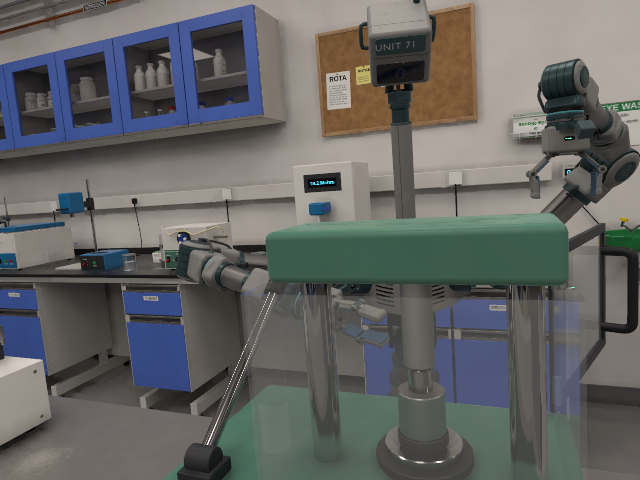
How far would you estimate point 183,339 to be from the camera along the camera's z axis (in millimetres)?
2550

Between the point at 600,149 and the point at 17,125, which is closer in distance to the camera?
the point at 600,149

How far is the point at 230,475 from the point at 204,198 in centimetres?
282.7

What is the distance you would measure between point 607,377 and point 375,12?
235.3cm

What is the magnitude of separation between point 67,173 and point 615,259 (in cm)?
376.9

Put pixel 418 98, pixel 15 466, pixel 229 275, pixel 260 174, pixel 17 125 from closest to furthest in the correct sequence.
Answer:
pixel 15 466, pixel 229 275, pixel 418 98, pixel 260 174, pixel 17 125

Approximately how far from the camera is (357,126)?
9.138 ft

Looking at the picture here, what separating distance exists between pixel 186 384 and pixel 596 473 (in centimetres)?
228.3

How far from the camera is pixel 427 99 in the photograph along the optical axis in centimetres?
262.0

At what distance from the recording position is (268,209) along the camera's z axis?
3.09 m

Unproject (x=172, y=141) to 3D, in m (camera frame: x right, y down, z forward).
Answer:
(-1.031, -0.688, 3.295)

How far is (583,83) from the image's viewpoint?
0.85 metres

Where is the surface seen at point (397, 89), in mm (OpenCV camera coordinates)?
(194, -376, 1179)

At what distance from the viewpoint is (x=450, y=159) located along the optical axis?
8.640ft

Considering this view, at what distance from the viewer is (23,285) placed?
9.845ft

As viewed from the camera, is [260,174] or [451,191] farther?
[260,174]

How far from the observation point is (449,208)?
2672 mm

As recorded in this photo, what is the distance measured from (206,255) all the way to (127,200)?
2680 mm

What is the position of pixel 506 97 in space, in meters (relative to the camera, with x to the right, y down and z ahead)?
(0.984, -0.752, 2.487)

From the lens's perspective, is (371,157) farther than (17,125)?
No

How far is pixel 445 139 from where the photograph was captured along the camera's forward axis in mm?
2629

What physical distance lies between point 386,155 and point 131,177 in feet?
6.28

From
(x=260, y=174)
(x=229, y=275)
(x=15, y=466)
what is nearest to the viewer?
(x=15, y=466)
